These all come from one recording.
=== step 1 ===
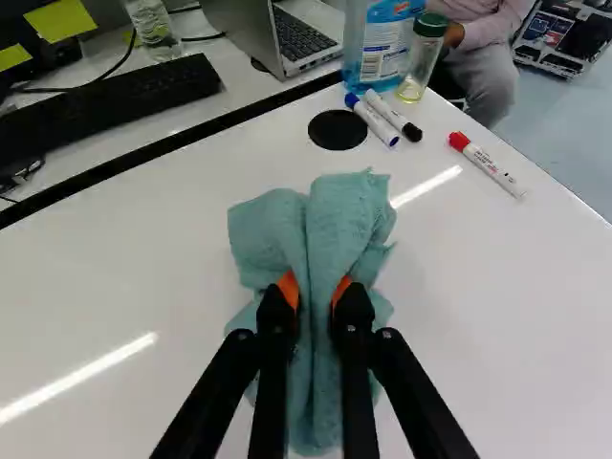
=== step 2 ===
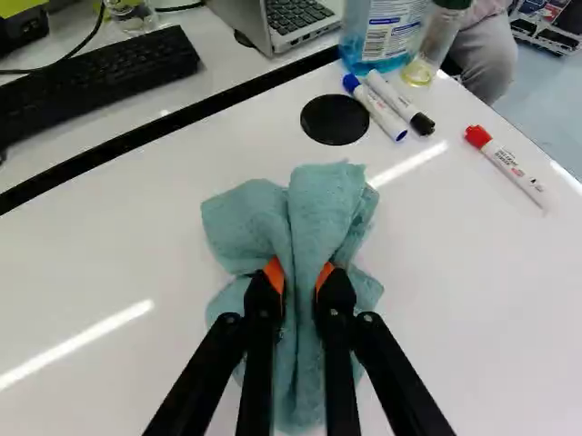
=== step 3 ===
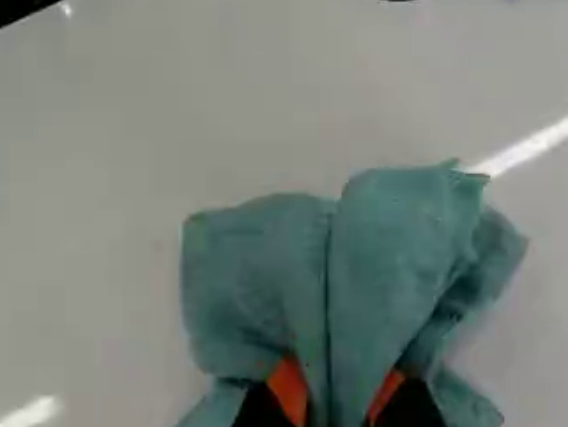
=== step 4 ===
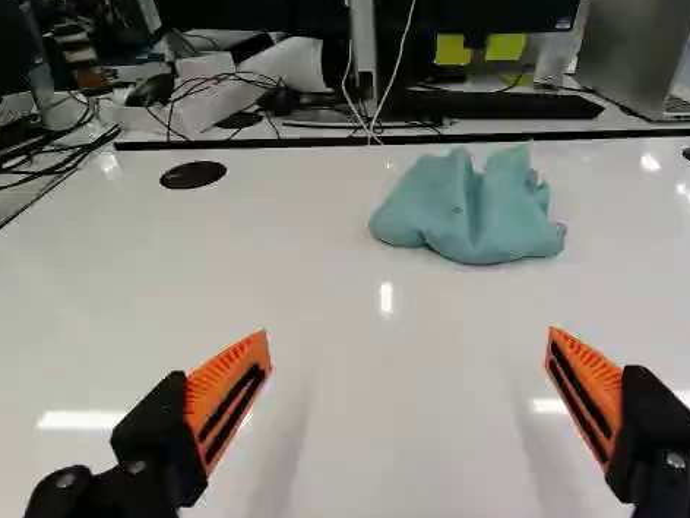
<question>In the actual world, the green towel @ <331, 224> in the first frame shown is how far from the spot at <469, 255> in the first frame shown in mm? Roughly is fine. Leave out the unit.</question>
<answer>205</answer>
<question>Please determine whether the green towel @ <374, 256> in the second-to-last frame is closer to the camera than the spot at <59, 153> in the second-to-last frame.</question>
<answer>Yes.</answer>
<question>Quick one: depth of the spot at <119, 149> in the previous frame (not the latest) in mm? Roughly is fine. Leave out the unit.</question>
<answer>284</answer>
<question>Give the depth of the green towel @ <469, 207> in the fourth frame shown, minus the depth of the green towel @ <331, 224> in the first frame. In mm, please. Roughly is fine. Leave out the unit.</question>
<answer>250</answer>
